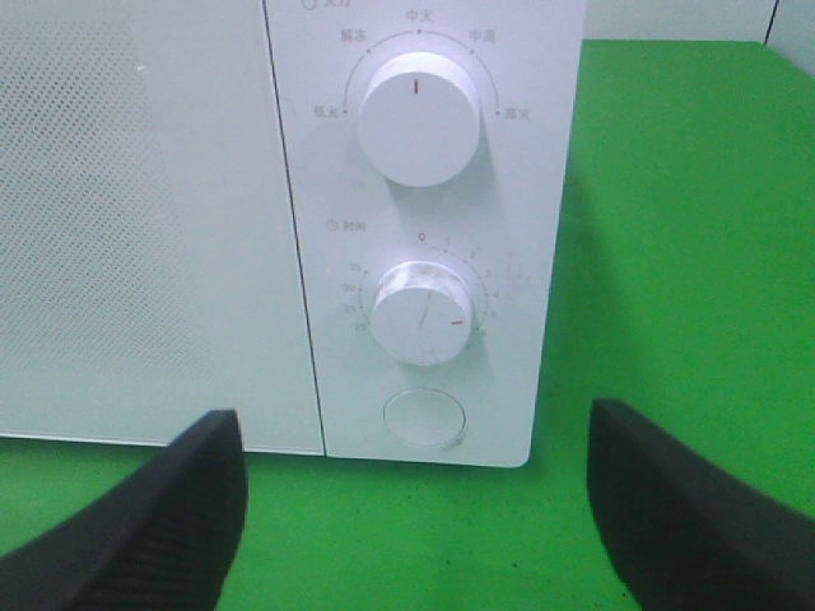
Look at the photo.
the small round white button - width:
3.5 cm
